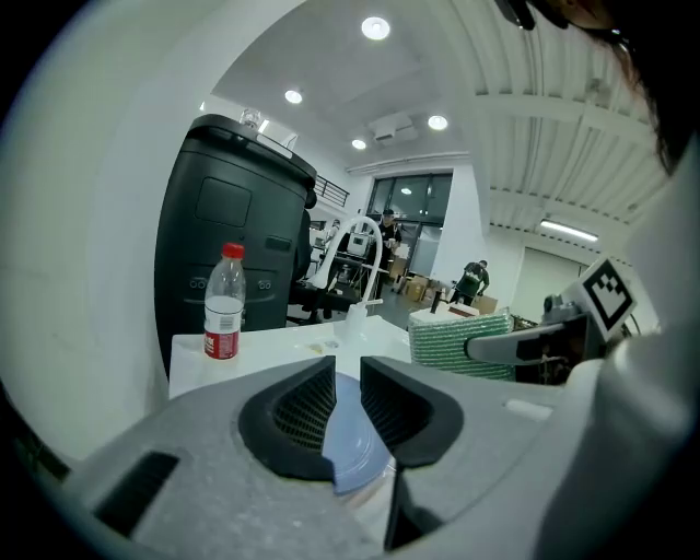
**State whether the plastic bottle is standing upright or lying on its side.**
Standing upright

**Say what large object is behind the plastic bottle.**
A large black case is behind the bottle.

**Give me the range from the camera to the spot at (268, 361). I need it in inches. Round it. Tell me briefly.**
12 inches or so.

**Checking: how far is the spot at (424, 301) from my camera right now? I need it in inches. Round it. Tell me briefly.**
170 inches from the camera.

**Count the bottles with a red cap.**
One

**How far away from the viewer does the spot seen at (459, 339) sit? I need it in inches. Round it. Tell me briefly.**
It's roughly 6 inches from the lens.

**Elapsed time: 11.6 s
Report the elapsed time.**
The elapsed time is 11.6 s.

